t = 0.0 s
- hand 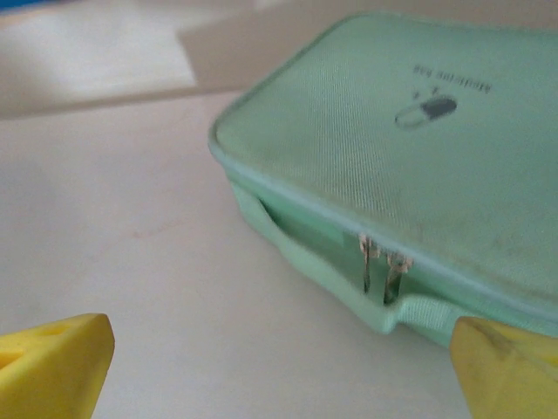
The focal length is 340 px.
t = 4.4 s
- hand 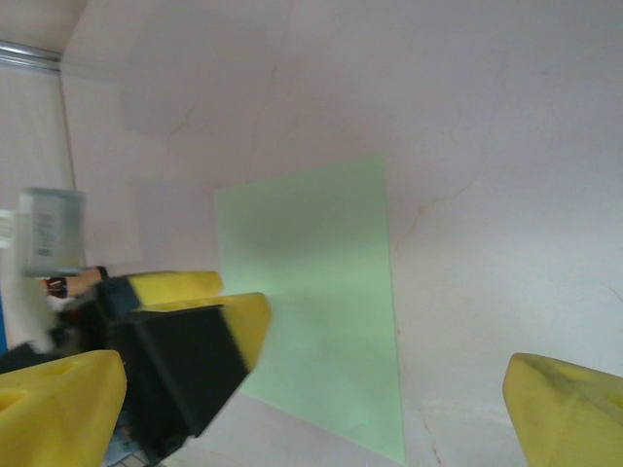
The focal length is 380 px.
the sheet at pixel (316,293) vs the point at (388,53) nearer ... the point at (388,53)
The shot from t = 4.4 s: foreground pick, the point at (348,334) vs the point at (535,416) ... the point at (535,416)
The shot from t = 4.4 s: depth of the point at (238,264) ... 0.354 metres
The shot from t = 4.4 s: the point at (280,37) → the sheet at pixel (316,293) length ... 0.196 metres
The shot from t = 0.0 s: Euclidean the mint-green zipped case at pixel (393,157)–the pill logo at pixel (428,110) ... 0.047 metres
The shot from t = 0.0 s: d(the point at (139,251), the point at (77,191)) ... 0.138 metres
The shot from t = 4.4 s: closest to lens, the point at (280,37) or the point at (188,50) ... the point at (280,37)
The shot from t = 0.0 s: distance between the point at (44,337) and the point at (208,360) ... 0.168 metres
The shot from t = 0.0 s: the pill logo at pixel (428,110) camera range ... 0.211 metres
